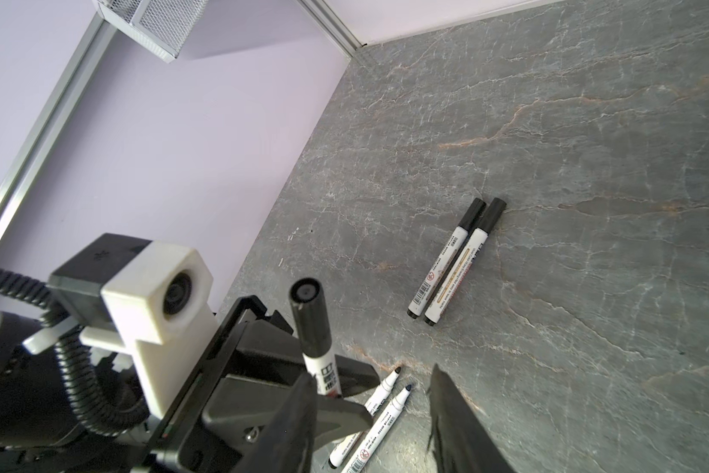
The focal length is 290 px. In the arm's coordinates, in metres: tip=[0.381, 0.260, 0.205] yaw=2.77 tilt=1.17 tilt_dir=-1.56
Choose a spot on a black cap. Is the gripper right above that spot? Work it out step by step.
Black cap: pixel (492, 214)
Where the gripper would land: (540, 402)
Offset right in the image ≈ 0.004 m
Offset up in the image ≈ 0.151 m
Image right, in the arm's axes = (cos(yaw), sin(yaw)) = (cos(2.77), sin(2.77)) = (-0.932, 0.363)
Image up, in the arm's axes = (-sin(yaw), cos(yaw)) = (-0.363, -0.932)
Move = offset right × image right + offset up × image up = 0.004 × (-0.932, 0.363) + 0.151 × (-0.363, -0.932) = (-0.059, -0.139) m
Target = tip + move = (0.381, 0.260) + (-0.059, -0.139) = (0.322, 0.121) m
Length of the move = √((-0.059)² + (-0.139)²) = 0.151 m
Lined up (within 0.02 m)? 0.151 ≥ 0.02, so no
